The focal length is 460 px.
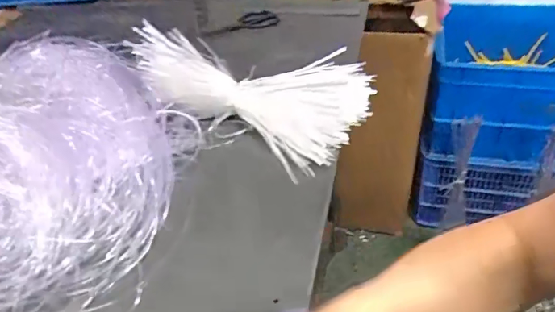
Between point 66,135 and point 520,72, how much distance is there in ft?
3.620

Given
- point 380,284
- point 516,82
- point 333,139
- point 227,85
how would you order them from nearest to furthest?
1. point 380,284
2. point 333,139
3. point 227,85
4. point 516,82

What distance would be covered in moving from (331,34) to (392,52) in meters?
0.172

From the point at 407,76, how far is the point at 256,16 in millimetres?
432

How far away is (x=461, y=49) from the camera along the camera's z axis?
144.4cm

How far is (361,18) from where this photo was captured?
1.257m

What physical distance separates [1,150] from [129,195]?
0.190 meters

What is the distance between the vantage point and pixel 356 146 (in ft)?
4.429

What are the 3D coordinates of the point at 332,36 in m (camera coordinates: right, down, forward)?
(0.149, -0.321, 1.236)

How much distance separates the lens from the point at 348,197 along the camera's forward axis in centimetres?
148.6

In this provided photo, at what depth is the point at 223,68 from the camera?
841 millimetres

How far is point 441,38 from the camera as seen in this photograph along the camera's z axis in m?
1.193

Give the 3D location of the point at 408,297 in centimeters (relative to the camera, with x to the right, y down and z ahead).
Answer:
(10.2, 11.1, 35.8)

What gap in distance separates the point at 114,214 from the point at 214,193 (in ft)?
0.482

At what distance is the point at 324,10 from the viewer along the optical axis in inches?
45.61

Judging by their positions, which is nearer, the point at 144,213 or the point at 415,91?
the point at 144,213

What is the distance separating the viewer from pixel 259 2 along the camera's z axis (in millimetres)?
1320

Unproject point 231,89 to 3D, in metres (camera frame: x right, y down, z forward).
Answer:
(-0.078, -0.113, 0.788)

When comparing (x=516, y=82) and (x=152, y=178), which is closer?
(x=152, y=178)

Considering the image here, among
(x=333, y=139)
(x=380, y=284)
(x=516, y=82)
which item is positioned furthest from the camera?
(x=516, y=82)

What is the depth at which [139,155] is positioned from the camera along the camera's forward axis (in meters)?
0.670

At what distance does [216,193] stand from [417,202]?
1.022 meters

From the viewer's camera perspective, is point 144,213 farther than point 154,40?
No
